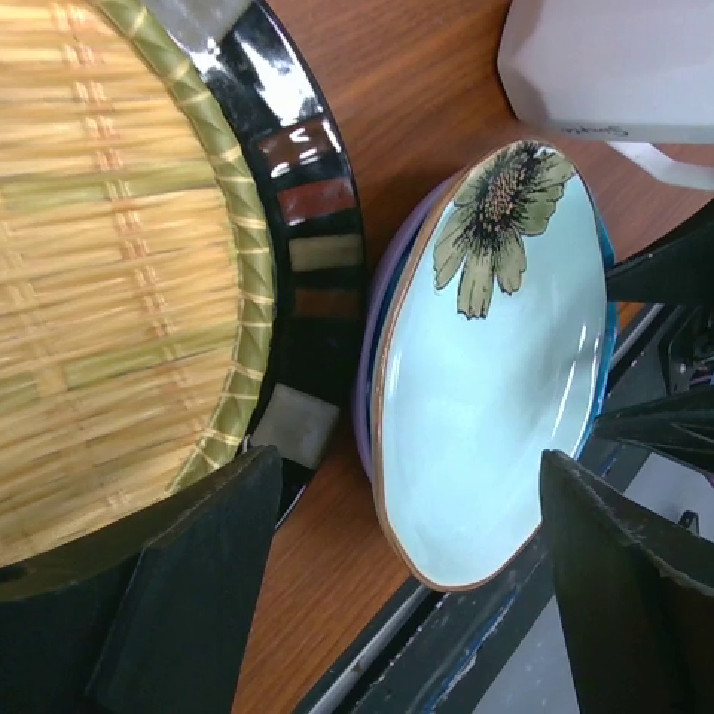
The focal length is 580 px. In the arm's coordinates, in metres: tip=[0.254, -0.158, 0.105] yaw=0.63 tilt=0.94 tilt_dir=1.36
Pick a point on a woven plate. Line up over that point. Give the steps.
Woven plate: pixel (75, 268)
Spot straight below the gripper: (277, 399)
Gap right in the picture ~ -0.052 m
Gap up in the picture ~ 0.046 m
Picture right, in the arm's axes = (cos(yaw), sin(yaw)) = (cos(0.63), sin(0.63)) = (0.808, 0.589)
Picture up, in the arm's axes = (-sin(yaw), cos(yaw)) = (-0.589, 0.808)
Move = gap right * picture right + gap up * picture up = -0.052 * (0.808, 0.589) + 0.046 * (-0.589, 0.808) = (-0.069, 0.007) m
Goal = tip + move = (0.254, -0.158) + (-0.069, 0.007) = (0.185, -0.151) m
Length of the move = sqrt((-0.069)**2 + 0.007**2) = 0.069 m
Lined up before moving (within 0.02 m)? 0.069 >= 0.02, so no
